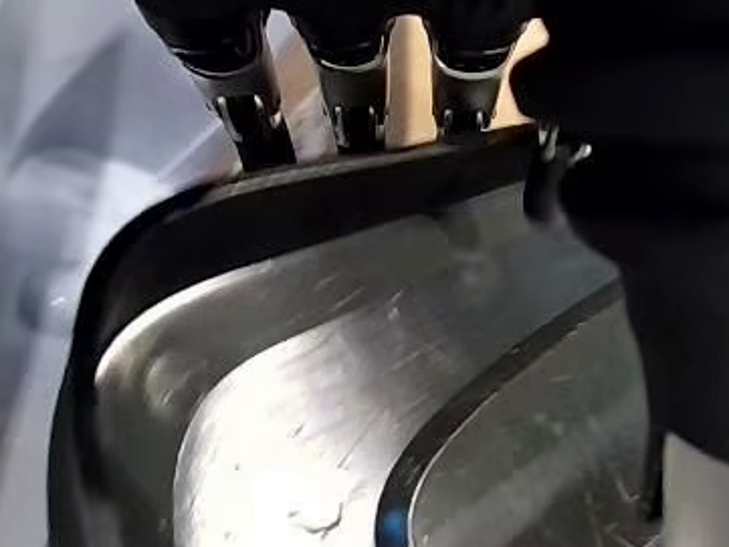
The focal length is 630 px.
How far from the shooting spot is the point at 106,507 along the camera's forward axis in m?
0.091

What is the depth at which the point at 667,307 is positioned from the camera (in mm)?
60

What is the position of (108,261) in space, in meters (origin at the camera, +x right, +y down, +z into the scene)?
(-0.047, -0.002, 0.121)

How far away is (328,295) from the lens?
0.152 metres

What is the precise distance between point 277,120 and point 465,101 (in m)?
0.043

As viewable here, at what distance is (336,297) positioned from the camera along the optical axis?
5.99 inches

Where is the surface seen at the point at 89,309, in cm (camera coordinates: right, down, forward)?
(-4.8, 0.7, 11.4)

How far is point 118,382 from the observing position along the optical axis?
12.3 cm

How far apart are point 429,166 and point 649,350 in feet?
0.332

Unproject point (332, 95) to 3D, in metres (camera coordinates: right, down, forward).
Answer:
(-0.007, -0.039, 0.148)

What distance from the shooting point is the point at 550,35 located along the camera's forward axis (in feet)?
0.207

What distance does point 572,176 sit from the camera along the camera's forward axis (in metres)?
0.068

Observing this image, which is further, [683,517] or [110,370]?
[110,370]

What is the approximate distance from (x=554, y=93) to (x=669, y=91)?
13 mm

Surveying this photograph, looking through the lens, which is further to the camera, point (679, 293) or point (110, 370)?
point (110, 370)

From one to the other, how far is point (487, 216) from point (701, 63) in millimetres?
124

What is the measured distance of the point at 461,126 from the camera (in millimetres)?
157

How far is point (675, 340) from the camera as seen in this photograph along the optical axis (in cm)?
6.1

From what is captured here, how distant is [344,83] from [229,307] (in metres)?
0.055

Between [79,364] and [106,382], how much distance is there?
1.7 cm
